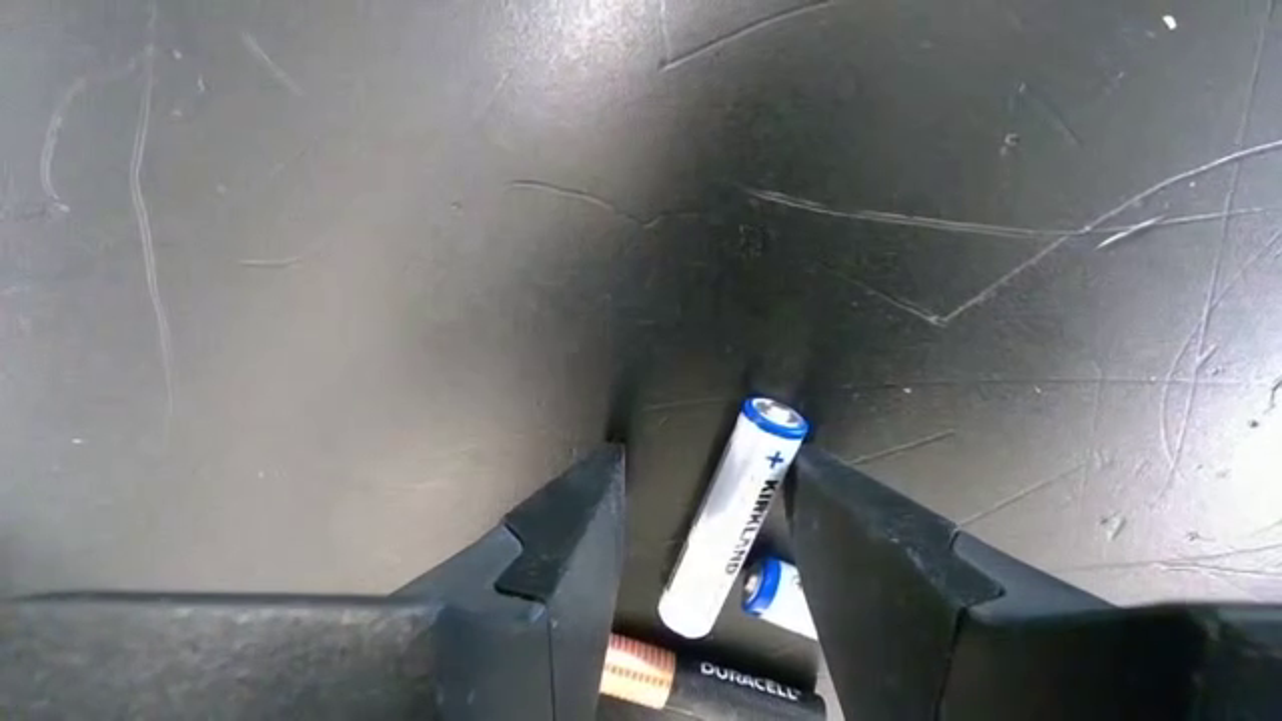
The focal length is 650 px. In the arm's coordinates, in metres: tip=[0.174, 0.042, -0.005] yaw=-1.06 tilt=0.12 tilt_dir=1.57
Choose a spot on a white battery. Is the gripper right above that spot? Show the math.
White battery: at (732, 515)
Spot straight below the gripper: (706, 480)
Gap right in the image ≈ 0.004 m
Gap up in the image ≈ -0.003 m
Image right, in the arm's axes = (cos(yaw), sin(yaw)) = (cos(-1.06), sin(-1.06)) = (0.489, -0.872)
Image up, in the arm's axes = (-sin(yaw), cos(yaw)) = (0.872, 0.489)
Move = gap right × image right + gap up × image up = 0.004 × (0.489, -0.872) + (-0.003) × (0.872, 0.489) = (-0.001, -0.005) m
Goal = tip + move = (0.174, 0.042) + (-0.001, -0.005) = (0.173, 0.037) m
Length of the move = √((-0.001)² + (-0.005)²) = 0.005 m
Lined up (within 0.02 m)? 0.005 < 0.02, so yes
